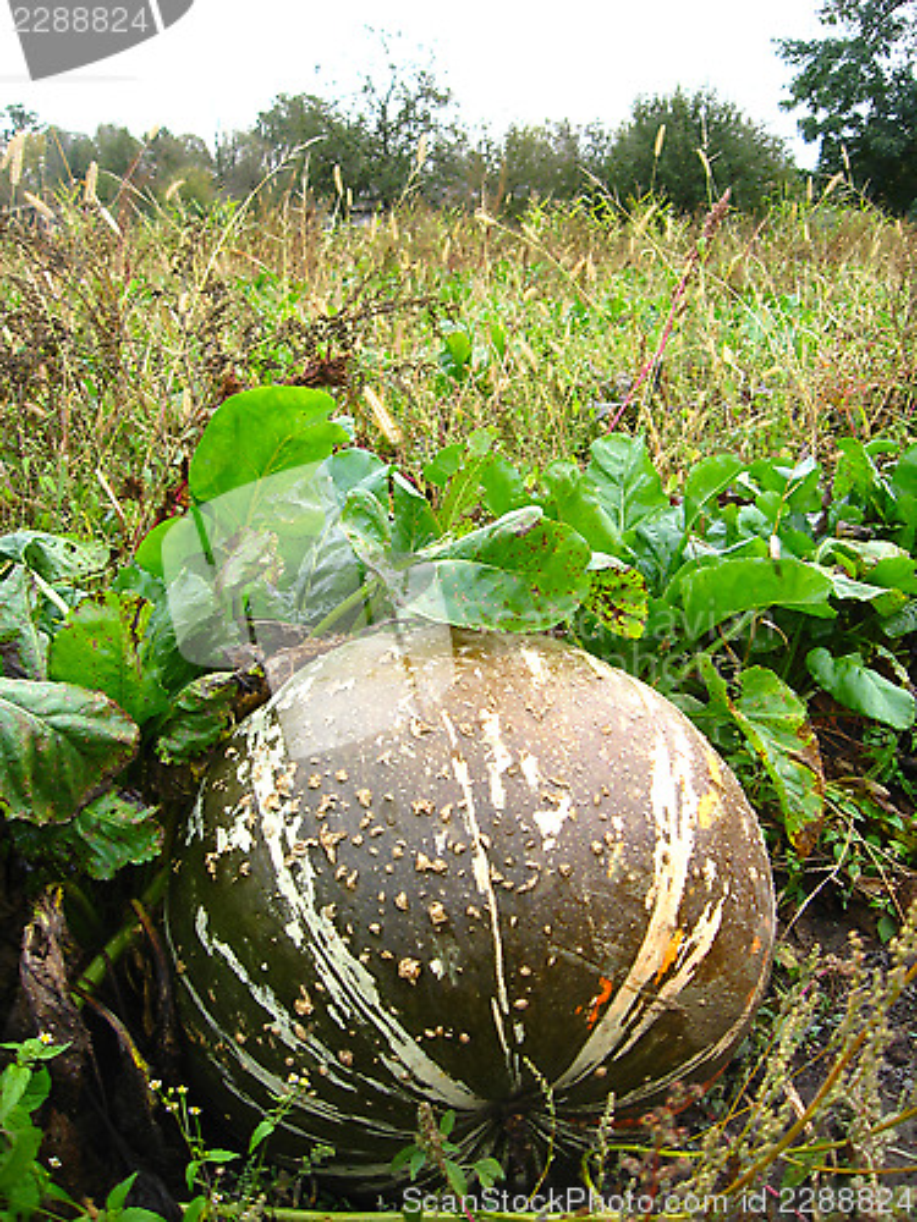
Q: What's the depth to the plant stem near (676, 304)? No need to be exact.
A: 2.5 meters
